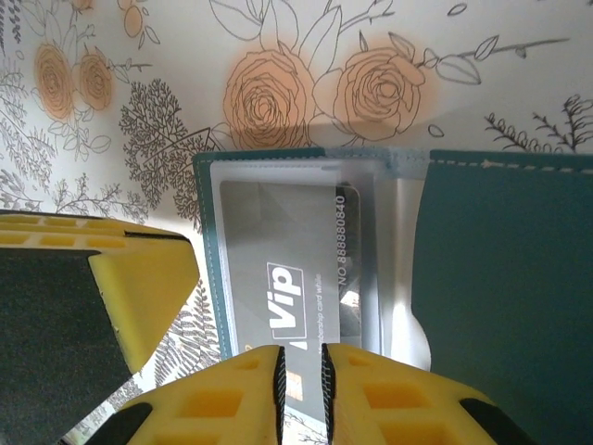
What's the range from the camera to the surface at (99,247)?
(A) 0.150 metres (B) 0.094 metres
(B)
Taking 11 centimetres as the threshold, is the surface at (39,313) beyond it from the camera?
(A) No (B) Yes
(A)
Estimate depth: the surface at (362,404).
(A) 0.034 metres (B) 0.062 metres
(B)
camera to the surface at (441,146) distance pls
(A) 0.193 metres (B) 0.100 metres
(B)
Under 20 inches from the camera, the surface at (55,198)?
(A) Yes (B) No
(A)
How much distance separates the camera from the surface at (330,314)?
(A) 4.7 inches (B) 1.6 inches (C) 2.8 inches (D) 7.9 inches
(A)
